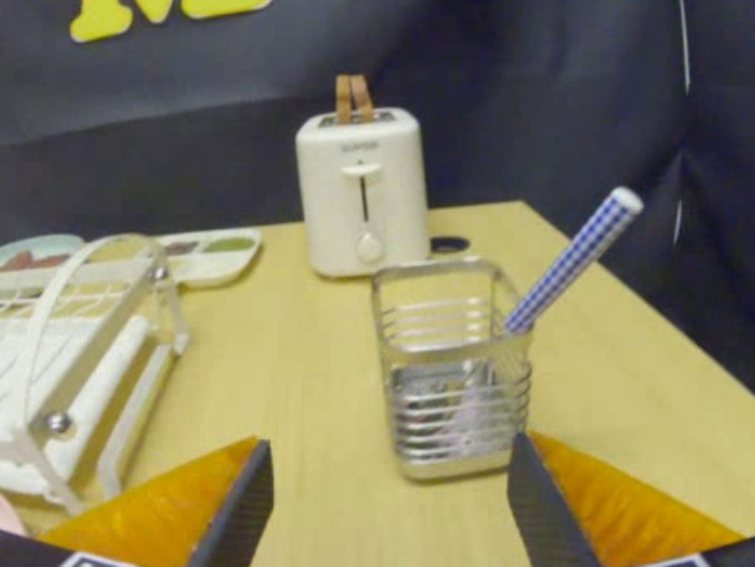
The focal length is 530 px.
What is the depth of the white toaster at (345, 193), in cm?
51.3
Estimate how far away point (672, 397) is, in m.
0.280
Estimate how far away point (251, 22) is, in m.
0.749
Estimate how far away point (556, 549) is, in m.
0.090
